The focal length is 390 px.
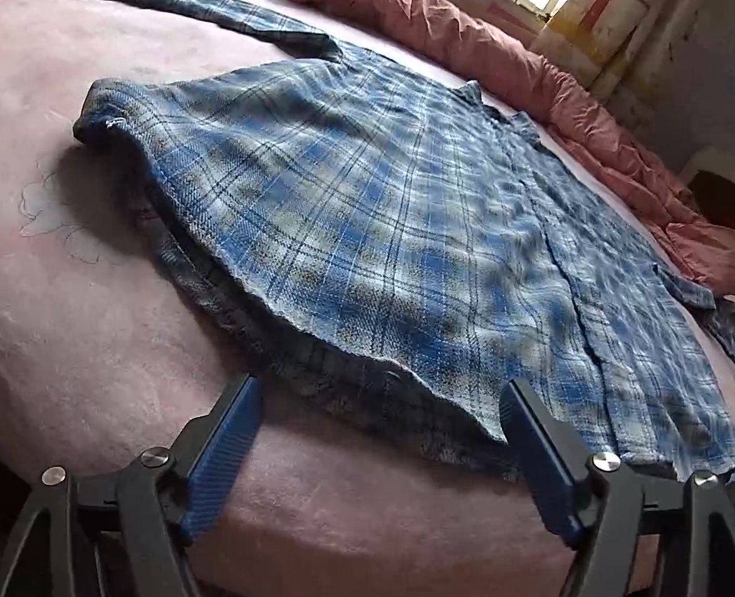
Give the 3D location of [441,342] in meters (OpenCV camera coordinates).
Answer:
(0.030, 0.018, 0.153)

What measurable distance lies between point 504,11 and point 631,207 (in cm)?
86.4

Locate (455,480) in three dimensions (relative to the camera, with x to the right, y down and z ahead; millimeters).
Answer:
(31, 65, 123)

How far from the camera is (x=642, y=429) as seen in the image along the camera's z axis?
15.8 cm

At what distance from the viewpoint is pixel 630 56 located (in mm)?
932

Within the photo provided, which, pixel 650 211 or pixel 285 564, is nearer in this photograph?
pixel 285 564

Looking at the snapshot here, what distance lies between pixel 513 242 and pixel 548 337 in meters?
0.09

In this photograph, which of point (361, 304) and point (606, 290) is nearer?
point (361, 304)

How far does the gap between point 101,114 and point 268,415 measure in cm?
13.4

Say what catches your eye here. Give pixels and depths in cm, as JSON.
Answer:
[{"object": "plaid shirt", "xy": [354, 212], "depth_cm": 19.8}, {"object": "rumpled pink quilt", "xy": [480, 44], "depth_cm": 91.0}]

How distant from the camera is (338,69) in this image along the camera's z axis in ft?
1.23

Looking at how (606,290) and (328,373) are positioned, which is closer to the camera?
(328,373)

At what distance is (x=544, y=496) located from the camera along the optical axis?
0.245 ft

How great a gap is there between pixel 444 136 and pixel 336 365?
14.09 inches

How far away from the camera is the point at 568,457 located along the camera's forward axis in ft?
0.24

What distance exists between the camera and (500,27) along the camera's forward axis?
1.10m

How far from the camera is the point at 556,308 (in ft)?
0.67

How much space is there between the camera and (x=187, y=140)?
0.14 metres
